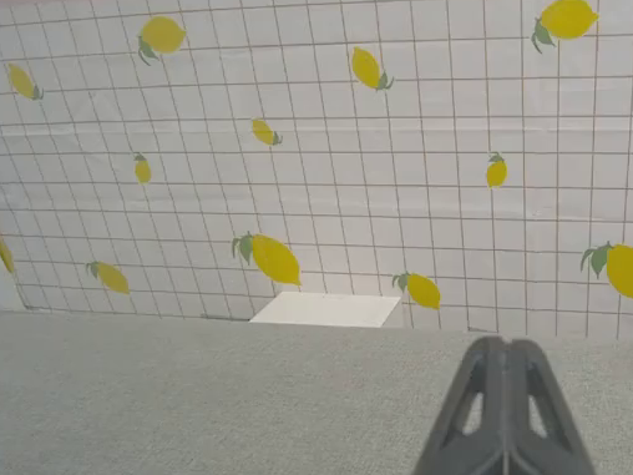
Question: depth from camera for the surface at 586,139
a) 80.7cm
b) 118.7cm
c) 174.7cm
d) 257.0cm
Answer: a

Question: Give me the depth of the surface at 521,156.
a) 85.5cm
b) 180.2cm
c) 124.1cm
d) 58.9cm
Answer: a

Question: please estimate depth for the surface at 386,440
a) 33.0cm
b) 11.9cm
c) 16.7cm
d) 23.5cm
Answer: a

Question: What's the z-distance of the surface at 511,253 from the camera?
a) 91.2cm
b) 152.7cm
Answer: a

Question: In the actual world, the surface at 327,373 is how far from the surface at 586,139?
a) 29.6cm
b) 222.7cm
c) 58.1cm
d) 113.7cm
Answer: c

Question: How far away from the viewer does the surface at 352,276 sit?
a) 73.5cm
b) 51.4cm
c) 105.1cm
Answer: c

